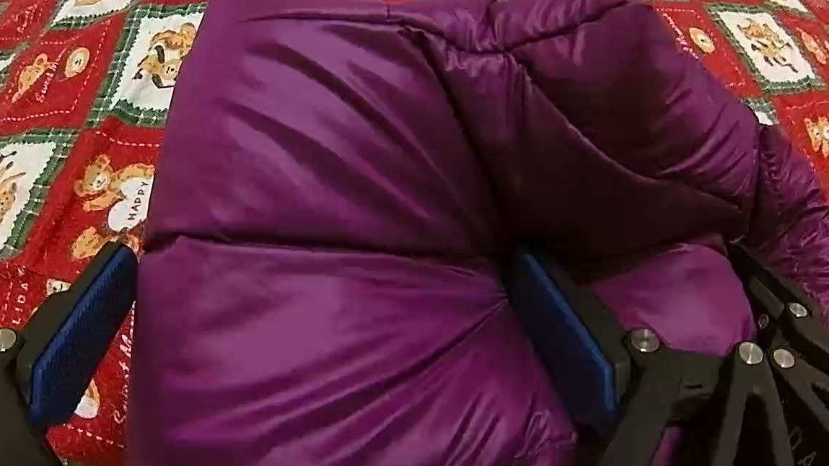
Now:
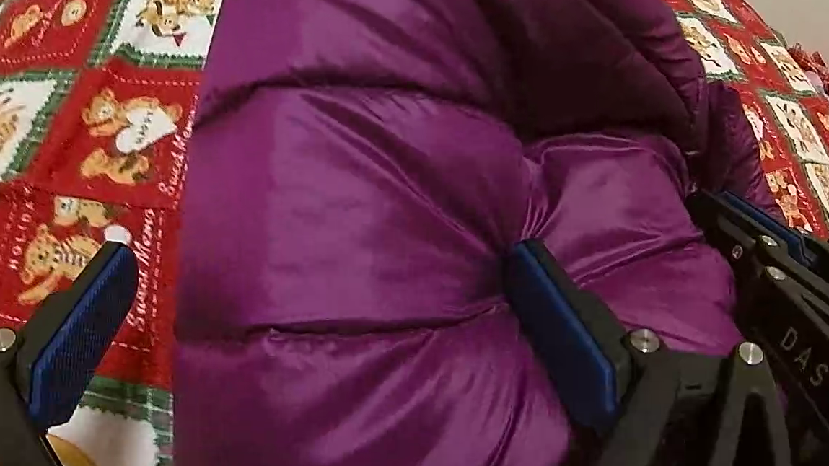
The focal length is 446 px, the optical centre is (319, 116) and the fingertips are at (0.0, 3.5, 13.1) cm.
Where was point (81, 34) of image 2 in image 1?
[82, 87]
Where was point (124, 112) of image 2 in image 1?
[118, 182]
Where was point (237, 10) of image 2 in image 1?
[177, 118]
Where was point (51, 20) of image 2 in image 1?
[55, 72]
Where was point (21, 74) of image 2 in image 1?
[24, 135]
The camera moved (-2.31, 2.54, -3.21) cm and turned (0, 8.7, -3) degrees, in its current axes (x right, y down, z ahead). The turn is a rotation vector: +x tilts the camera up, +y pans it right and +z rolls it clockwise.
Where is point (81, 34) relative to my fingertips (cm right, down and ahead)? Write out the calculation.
Match in image 1: (82, 87)
Lens distortion: large, but it has little effect on this depth
With the camera's turn undone = (82, 87) rotated by (0, -8.7, 3) degrees = (-11, 69)
Disparity in x = -11 − 81 = -92 px
Pixels from centre = -11 − 319 = -330 px
Depth = (focal length × move right − pixels from centre × move ahead) ÷ disparity = (446 × (-2.31) − (-330) × (-3.21)) ÷ (-92) = (-1030.26 − 1059.3) ÷ (-92) = -2089.56 ÷ (-92) = 22.7 cm
Right of the camera ≈ -13.7 cm
Down from the camera ≈ -4.7 cm
Offset = (right, down, depth) − fingertips = (-13.7, -4.7, 22.7) − (0.0, 3.5, 13.1) = (-13.7, -8.2, 9.6) cm
Between the fingers? no
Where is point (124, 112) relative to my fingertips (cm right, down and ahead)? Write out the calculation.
Match in image 1: (118, 182)
Lens distortion: large, but it has little effect on this depth
With the camera's turn undone = (118, 182) rotated by (0, -8.7, 3) degrees = (26, 174)
Disparity in x = 26 − 124 = -98 px
Pixels from centre = 26 − 319 = -293 px
Depth = (focal length × move right − pixels from centre × move ahead) ÷ disparity = (446 × (-2.31) − (-293) × (-3.21)) ÷ (-98) = (-1030.26 − 940.53) ÷ (-98) = -1970.79 ÷ (-98) = 20.1 cm
Right of the camera ≈ -9.4 cm
Down from the camera ≈ -0.2 cm
Offset = (right, down, depth) − fingertips = (-9.4, -0.2, 20.1) − (0.0, 3.5, 13.1) = (-9.4, -3.7, 7.0) cm
Between the fingers? no
